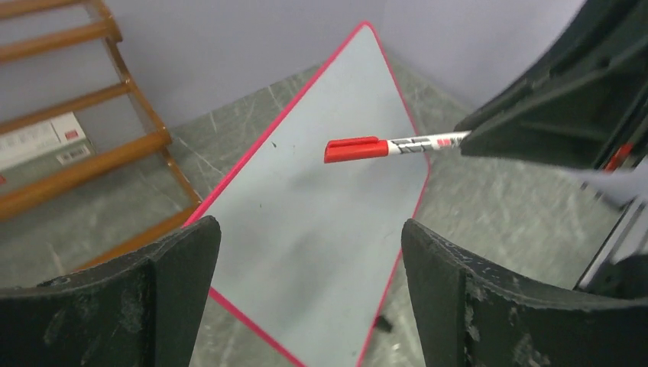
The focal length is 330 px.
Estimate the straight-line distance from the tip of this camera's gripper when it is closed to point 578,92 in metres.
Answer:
0.172

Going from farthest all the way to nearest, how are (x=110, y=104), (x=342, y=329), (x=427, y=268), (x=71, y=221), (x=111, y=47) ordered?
(x=71, y=221)
(x=110, y=104)
(x=111, y=47)
(x=342, y=329)
(x=427, y=268)

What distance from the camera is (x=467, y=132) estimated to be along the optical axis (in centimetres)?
21.3

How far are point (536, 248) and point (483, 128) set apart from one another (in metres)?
0.477

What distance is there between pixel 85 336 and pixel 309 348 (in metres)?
0.307

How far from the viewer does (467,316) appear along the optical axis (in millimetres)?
82

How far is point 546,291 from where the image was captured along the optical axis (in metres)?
0.073

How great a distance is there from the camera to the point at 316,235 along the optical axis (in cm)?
35.2

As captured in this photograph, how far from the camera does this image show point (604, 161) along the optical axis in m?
0.199

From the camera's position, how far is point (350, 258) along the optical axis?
400mm

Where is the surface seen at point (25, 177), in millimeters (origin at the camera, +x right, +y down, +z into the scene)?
(-345, -10, 379)

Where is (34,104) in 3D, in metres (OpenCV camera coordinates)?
(-0.403, -0.113, 0.455)

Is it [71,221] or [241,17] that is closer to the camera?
[71,221]

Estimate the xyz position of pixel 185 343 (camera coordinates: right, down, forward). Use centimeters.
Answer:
(-4.8, 5.5, 11.3)

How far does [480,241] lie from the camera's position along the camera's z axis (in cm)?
57.0

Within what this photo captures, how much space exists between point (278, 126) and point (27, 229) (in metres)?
0.478

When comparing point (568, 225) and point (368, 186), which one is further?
point (568, 225)

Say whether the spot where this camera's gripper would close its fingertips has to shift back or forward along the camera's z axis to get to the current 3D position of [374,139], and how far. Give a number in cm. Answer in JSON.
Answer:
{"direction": "forward", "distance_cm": 6.3}

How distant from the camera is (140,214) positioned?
549 mm

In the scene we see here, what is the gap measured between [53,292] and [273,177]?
25.9 cm

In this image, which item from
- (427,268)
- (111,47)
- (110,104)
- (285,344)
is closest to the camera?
(427,268)

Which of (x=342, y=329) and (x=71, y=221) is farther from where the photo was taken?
(x=71, y=221)

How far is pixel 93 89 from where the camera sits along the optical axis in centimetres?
49.1

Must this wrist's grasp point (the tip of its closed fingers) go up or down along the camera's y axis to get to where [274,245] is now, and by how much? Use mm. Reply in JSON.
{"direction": "down", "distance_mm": 39}

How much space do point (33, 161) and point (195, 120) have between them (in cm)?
33.7

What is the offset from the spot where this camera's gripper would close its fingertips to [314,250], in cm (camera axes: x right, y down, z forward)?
(-0.3, 5.1, 19.8)

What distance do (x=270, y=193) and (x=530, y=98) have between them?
219mm
